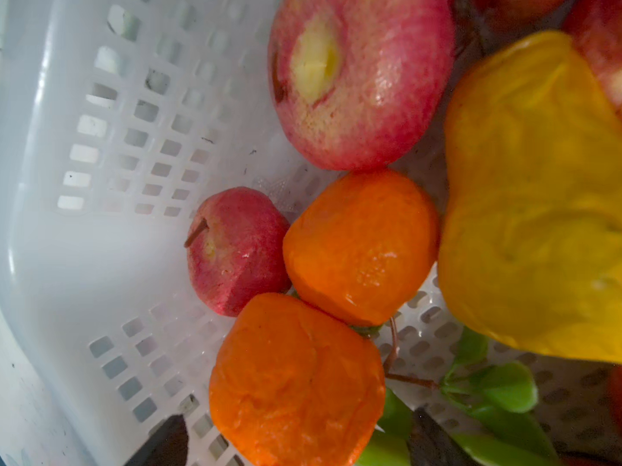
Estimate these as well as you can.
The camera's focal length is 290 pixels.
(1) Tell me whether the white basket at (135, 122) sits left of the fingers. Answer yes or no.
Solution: Yes.
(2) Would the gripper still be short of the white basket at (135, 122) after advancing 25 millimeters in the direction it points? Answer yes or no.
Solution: Yes.
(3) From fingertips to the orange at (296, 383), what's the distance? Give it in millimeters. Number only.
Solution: 16
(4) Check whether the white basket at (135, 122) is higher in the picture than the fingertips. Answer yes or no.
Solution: Yes.
